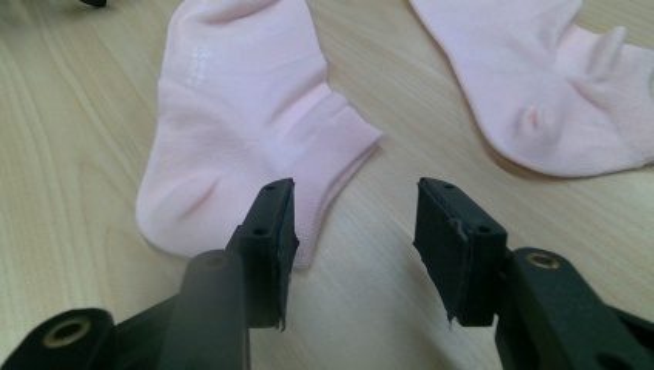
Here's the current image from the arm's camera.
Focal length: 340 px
Work out how far the spot at [568, 20] is from the camera's viewpoint. Measure in cm.
Answer:
roughly 18.2 centimeters
Along the viewing direction, how far away is the spot at [23, 178] in cm?
Answer:
roughly 14.9 centimeters
I'd like the distance from the camera to the spot at [415, 279]. Measure in cm.
Answer:
roughly 11.5 centimeters
Say the depth of the spot at [381, 185]. Measure in cm.
Answer:
roughly 13.5 centimeters
Between the spot at [346, 139] and the spot at [116, 100], which is at greater depth?
Answer:
the spot at [116, 100]
how far away is the spot at [622, 285] from the camera in this shot
Measure in cm.
Answer:
roughly 11.0 centimeters
The spot at [381, 185] to the spot at [346, 139], how far in cm?
Answer:
roughly 2.8 centimeters
